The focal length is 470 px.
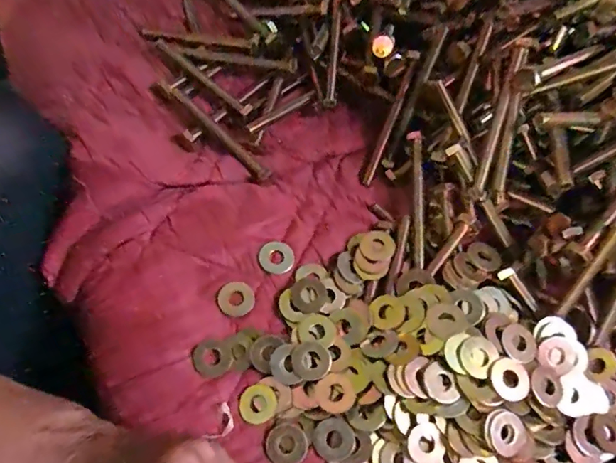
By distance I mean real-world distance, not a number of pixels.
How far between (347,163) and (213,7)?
19.9cm

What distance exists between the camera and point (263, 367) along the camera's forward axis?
0.973ft

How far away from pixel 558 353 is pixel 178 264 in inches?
10.02

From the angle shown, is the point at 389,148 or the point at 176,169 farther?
the point at 389,148

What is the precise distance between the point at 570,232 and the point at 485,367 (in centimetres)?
10.5

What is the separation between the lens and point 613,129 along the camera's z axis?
1.096ft

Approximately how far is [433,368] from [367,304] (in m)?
0.06

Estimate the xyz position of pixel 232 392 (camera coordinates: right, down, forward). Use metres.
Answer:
(-0.049, 0.103, 0.291)

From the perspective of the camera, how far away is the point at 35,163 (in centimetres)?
31.1

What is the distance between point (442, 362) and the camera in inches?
11.43

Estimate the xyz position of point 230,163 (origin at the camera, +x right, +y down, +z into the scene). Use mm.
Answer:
(-60, -52, 356)

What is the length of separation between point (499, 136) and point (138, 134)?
26.3cm

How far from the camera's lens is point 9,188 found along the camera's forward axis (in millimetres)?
311

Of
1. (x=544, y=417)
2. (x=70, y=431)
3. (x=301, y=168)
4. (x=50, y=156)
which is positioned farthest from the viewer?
(x=301, y=168)

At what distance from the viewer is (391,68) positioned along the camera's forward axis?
0.38m

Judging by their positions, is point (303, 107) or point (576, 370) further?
point (303, 107)

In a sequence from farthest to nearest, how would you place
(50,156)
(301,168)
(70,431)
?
(301,168)
(50,156)
(70,431)

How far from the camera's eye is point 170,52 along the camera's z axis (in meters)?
0.39

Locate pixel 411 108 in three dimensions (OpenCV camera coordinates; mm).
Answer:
(78, -94, 374)

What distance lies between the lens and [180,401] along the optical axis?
28.7cm

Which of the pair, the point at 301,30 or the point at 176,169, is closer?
the point at 176,169

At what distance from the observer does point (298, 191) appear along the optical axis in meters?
0.36

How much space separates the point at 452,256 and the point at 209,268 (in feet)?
0.56
